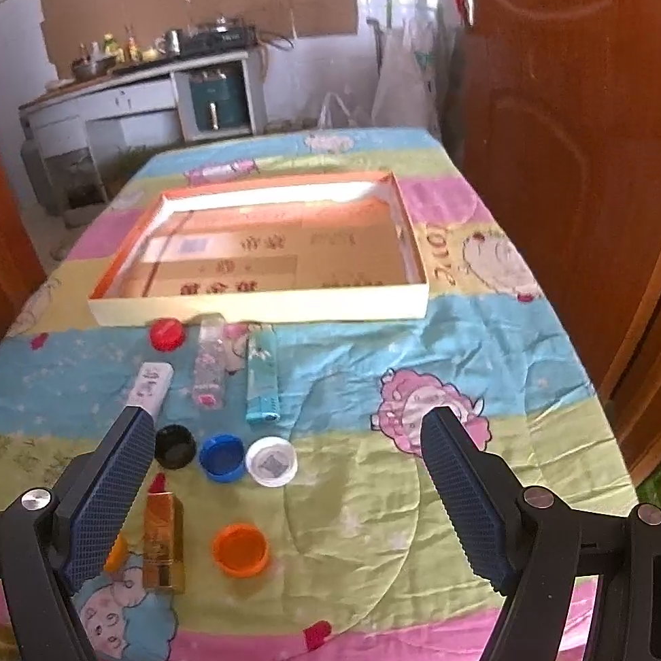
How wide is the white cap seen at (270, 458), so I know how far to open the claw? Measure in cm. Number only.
3.1
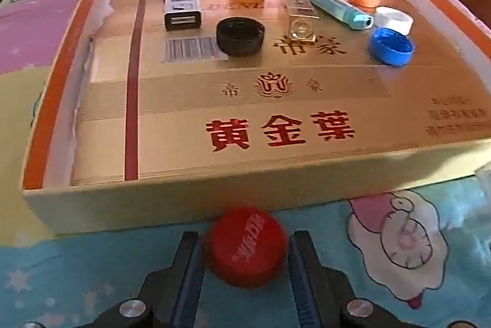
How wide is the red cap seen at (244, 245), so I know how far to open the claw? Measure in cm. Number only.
3.0
